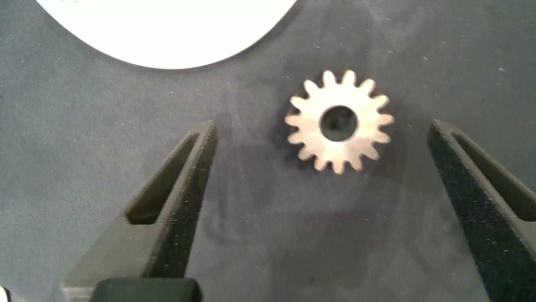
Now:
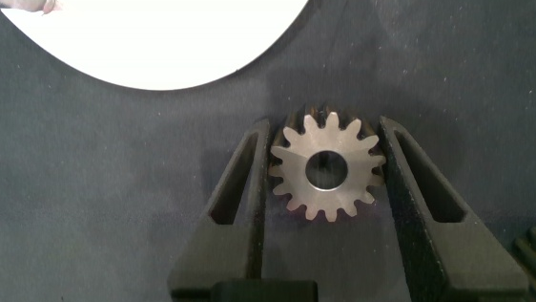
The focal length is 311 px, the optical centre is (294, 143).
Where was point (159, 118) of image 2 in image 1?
[171, 96]
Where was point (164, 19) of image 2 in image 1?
[177, 5]
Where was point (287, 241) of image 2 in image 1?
[286, 210]
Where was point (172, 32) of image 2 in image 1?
[184, 17]
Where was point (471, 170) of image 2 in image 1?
hidden
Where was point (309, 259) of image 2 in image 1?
[306, 228]
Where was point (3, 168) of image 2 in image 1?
[30, 144]
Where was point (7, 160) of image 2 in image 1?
[33, 136]
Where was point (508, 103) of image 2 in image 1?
[482, 80]
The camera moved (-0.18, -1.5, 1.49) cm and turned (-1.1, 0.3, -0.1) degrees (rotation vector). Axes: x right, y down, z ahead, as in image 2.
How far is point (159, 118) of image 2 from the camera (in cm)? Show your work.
Same point in image 1: (171, 96)
Lens distortion: small
Without the rotation = (171, 96) rotated by (1.1, -0.3, 0.1) degrees = (169, 90)
Shift in y = 90 − 118 = -28 px
Pixels from centre = 90 − 143 = -53 px
Depth = (focal length × move down − pixels from centre × move ahead) ÷ shift = (311 × (-1.5) − (-53) × 1.49) ÷ (-28) = (-466.5 − (-78.97)) ÷ (-28) = -387.53 ÷ (-28) = 13.8 cm
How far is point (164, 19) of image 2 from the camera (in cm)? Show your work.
Same point in image 1: (177, 5)
Lens distortion: small
Without the rotation = (177, 5) rotated by (1.1, -0.3, 0.1) degrees = (174, -3)
Shift in y = -3 − 19 = -22 px
Pixels from centre = -3 − 143 = -146 px
Depth = (focal length × move down − pixels from centre × move ahead) ÷ shift = (311 × (-1.5) − (-146) × 1.49) ÷ (-22) = (-466.5 − (-217.54)) ÷ (-22) = -248.96 ÷ (-22) = 11.3 cm
